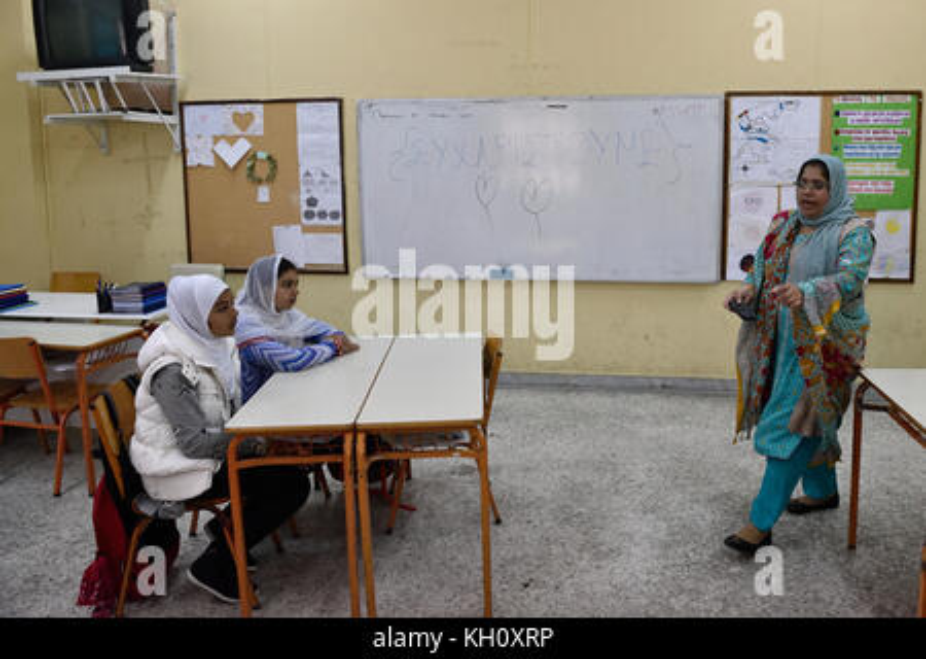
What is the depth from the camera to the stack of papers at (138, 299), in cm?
395.7
